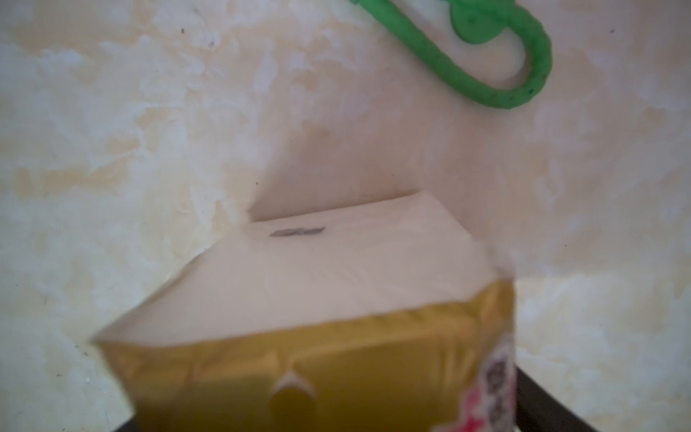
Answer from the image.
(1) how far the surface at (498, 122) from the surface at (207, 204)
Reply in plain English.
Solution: I'd say 0.132 metres.
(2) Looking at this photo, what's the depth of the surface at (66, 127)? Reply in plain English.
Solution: About 0.103 metres.
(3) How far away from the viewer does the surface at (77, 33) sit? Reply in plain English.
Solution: It's about 0.094 metres away.
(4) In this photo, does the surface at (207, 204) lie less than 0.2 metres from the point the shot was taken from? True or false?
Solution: true
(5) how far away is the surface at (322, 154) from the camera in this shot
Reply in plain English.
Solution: That's 0.105 metres.
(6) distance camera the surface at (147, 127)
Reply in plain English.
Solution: 0.103 metres or so.
